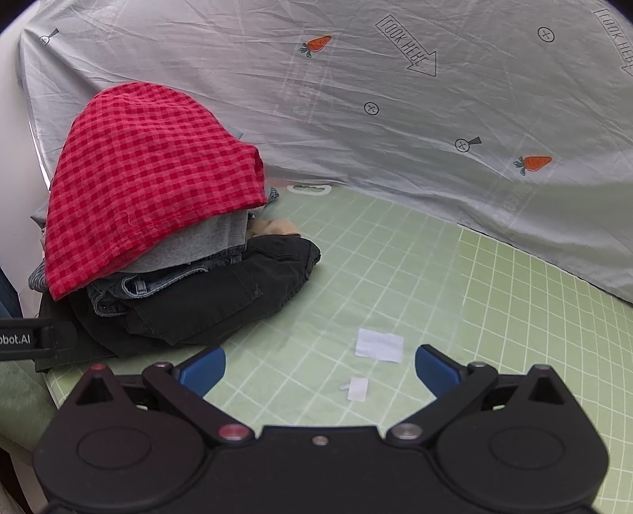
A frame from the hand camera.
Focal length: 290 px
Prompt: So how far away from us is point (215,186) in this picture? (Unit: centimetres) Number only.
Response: 29.1

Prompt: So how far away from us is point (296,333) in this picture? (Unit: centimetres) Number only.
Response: 35.9

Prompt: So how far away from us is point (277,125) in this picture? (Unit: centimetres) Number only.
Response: 56.6

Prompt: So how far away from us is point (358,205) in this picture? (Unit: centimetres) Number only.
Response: 57.7

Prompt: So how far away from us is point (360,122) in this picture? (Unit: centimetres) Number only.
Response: 53.1

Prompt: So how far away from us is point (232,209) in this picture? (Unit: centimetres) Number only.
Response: 29.3

